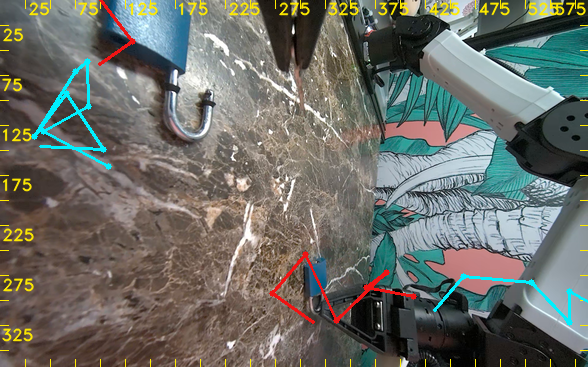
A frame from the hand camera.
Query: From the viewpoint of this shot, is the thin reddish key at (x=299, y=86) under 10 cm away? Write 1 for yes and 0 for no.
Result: 0
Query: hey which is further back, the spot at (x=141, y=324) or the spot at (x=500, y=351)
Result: spot at (x=500, y=351)
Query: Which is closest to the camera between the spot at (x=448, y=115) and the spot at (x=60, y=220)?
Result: spot at (x=60, y=220)
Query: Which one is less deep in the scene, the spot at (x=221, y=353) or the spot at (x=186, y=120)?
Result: spot at (x=186, y=120)
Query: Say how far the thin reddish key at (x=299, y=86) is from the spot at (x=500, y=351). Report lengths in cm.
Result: 35
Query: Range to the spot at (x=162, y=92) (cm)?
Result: 12
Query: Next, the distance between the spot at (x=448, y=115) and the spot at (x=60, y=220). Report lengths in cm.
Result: 80
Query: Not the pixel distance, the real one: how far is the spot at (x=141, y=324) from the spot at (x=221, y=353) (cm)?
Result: 7
